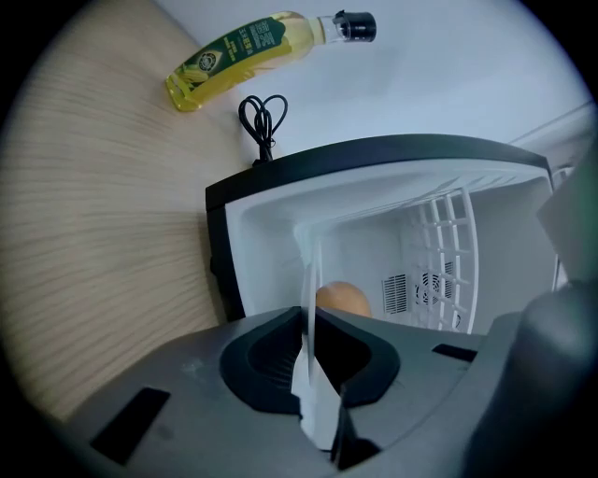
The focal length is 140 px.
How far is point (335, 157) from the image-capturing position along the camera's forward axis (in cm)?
7.7

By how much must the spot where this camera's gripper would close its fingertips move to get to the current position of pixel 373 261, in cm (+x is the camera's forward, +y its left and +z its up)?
(14.9, -13.5, 0.6)

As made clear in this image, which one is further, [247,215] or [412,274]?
[412,274]

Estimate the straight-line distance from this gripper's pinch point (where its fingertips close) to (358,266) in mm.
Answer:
188

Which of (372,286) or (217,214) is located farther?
(372,286)

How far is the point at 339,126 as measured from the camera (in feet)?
1.26

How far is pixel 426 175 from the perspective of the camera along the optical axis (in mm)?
73

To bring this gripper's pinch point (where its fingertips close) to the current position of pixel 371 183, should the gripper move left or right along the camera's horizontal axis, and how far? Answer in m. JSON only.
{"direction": "right", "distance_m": 0.038}

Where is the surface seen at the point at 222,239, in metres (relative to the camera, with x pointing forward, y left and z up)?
(0.096, 0.057, -0.001)

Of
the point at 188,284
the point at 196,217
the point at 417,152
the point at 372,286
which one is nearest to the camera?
the point at 417,152

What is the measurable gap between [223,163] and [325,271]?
25.2 cm

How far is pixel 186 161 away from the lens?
0.10 metres

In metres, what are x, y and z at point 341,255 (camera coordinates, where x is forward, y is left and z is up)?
(0.270, -0.080, -0.034)

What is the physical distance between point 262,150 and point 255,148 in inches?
1.31

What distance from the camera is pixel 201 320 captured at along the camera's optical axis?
9.5 centimetres

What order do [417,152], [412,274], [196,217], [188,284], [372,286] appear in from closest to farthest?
[417,152] < [188,284] < [196,217] < [412,274] < [372,286]

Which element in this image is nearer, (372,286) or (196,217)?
(196,217)

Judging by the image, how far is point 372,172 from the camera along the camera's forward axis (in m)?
0.07

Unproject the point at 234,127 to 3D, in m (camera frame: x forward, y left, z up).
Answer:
(0.186, 0.110, 0.185)

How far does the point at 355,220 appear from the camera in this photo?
0.26 metres

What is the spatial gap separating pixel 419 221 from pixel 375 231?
0.272 feet

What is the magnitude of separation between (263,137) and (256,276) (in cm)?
24.7

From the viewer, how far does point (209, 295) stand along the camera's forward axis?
0.11 metres

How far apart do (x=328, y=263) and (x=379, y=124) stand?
1.658ft

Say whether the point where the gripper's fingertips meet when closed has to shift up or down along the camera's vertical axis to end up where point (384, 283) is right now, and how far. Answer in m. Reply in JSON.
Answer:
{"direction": "down", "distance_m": 0.038}

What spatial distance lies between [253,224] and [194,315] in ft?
0.30

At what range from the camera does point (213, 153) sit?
14.1 cm
